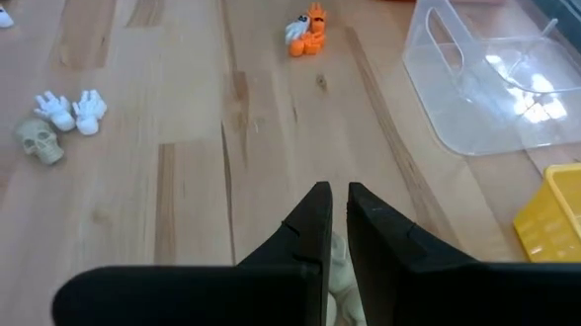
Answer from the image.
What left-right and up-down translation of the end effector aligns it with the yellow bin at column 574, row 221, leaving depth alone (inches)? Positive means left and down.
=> -4.7, 1.4
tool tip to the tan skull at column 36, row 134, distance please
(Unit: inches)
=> 8.3
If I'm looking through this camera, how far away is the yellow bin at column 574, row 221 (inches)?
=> 6.3
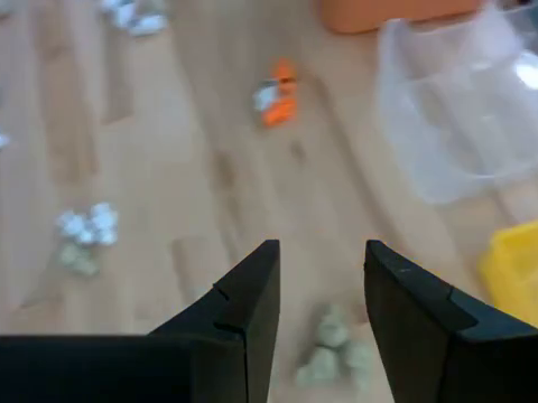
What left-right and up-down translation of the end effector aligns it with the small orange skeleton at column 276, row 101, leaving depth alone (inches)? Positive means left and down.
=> 1.1, -0.9
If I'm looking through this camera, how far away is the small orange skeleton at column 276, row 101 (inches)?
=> 13.0
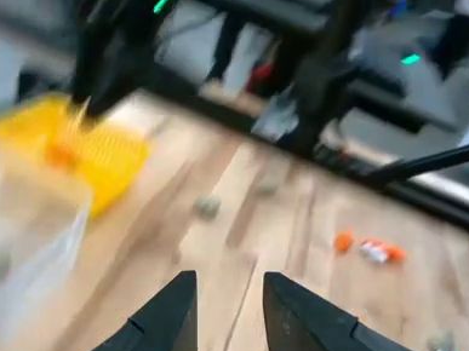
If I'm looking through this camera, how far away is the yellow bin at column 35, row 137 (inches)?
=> 19.1
